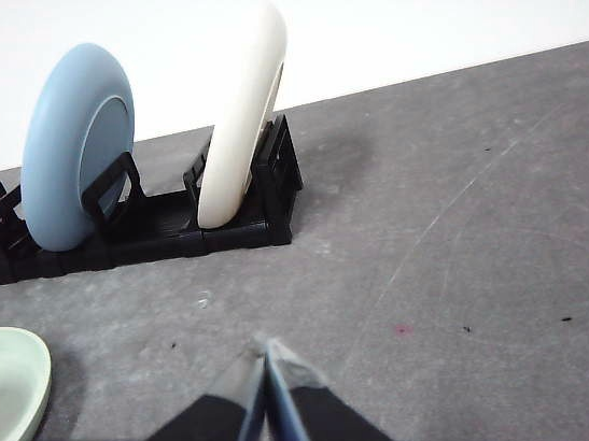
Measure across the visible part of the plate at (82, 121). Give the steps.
Physical span ~ 17.7 cm
Edge pixels: (34, 239), (114, 58)
Span in pixels = sqrt((114 - 34)**2 + (239 - 58)**2) = 198 px
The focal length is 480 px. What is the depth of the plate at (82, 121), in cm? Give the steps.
Distance from the camera = focal length * physical span / span in pixels = 480 * 17.7 / 198 = 42.9 cm
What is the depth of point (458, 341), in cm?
28.1
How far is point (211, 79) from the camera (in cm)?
76.0
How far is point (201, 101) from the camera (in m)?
0.783
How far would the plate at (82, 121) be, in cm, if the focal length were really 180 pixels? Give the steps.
Distance from the camera = focal length * physical span / span in pixels = 180 * 17.7 / 198 = 16.1 cm
